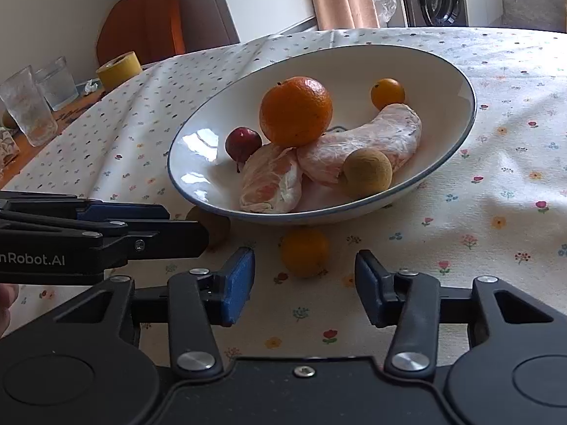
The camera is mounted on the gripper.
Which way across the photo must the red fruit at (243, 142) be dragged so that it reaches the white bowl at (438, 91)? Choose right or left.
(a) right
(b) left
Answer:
a
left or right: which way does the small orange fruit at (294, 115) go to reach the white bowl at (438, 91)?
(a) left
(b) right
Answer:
b
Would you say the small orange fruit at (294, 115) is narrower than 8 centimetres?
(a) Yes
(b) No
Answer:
a
